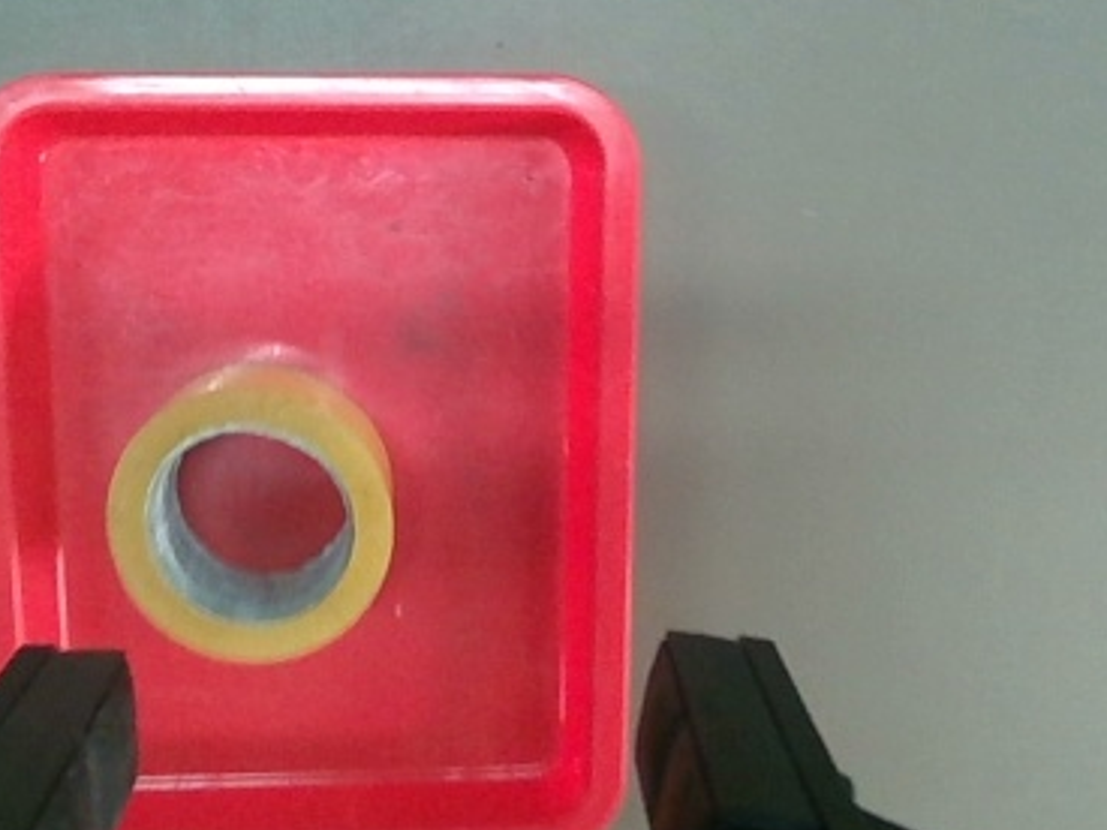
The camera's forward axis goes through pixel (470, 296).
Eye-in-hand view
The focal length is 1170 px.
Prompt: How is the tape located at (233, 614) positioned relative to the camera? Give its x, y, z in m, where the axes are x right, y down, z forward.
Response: -0.096, 0.128, 0.468

